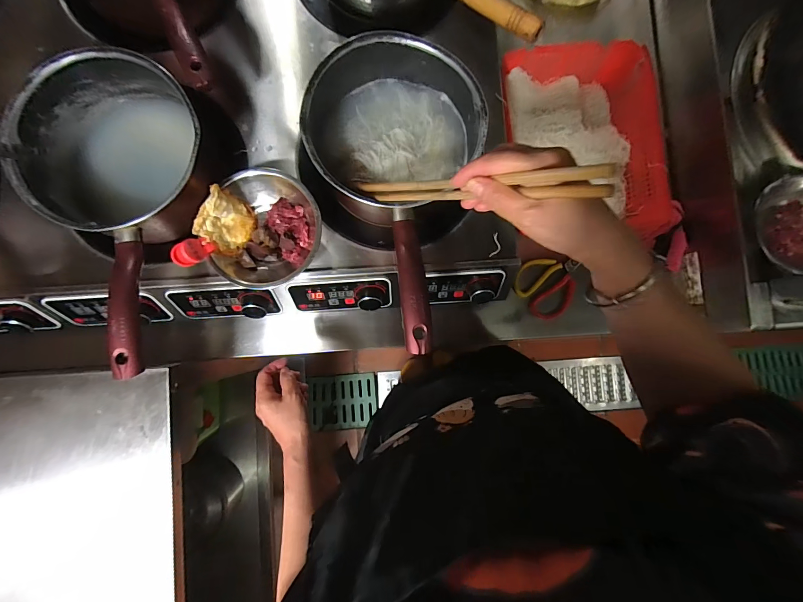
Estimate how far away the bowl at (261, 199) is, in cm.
51.1
